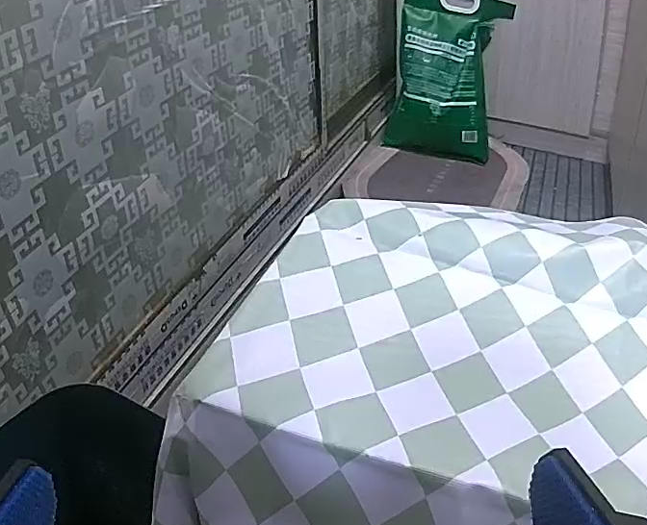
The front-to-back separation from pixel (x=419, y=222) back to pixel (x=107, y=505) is 18.5cm.
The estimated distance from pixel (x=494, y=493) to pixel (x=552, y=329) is 11.4cm.
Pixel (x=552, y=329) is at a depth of 28.4cm.
